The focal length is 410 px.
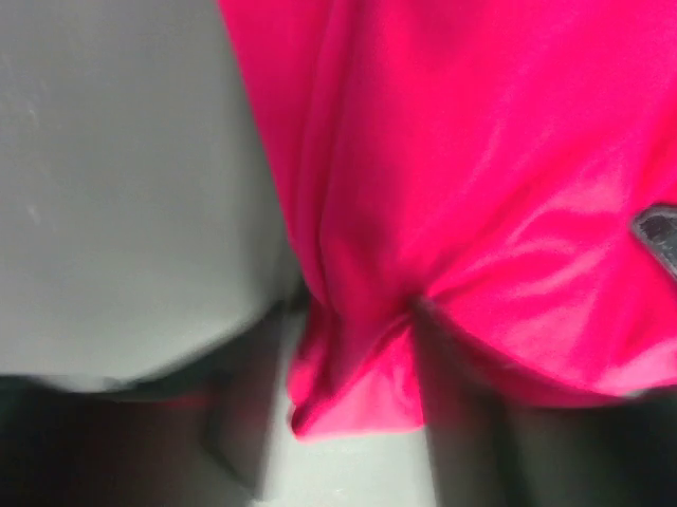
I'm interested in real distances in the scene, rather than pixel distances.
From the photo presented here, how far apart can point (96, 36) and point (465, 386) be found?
0.112 m

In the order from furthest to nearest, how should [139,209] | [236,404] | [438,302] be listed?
[438,302], [139,209], [236,404]

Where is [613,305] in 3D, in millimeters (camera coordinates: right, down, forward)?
(105, 20, 160)

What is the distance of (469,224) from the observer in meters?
0.126

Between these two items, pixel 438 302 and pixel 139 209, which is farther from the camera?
pixel 438 302

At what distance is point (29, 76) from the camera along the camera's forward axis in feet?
0.317

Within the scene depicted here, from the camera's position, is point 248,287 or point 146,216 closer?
point 146,216

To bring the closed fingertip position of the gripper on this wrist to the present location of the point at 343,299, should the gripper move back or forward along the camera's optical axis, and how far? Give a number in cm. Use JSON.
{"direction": "back", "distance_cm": 2.0}

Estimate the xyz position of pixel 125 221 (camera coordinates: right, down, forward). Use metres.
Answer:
(-0.064, -0.010, 0.120)

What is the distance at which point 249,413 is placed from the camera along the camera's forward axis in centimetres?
8.5

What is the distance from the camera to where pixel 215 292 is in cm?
14.1

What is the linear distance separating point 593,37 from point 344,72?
68 mm

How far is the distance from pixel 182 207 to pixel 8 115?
0.149 feet

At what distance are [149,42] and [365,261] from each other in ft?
0.261

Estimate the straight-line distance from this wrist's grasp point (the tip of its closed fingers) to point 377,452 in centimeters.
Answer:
11.1

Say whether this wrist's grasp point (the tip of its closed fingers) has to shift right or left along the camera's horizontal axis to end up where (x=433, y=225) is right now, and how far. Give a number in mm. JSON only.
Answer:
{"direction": "right", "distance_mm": 25}

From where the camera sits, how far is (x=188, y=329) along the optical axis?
0.479 feet

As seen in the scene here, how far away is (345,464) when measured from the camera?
216 mm

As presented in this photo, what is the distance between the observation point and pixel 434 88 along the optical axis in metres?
0.105

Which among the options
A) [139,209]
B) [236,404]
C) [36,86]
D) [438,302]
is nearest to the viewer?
[236,404]

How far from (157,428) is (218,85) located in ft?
0.291

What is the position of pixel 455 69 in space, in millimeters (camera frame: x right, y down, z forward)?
(28, -47, 103)

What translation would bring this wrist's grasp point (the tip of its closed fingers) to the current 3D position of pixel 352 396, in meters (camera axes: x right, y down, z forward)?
(0.002, 0.033, 0.001)

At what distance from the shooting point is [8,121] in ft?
0.329

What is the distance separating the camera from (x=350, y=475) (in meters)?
0.223

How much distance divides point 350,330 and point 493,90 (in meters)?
0.081

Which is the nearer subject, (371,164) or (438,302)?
(371,164)
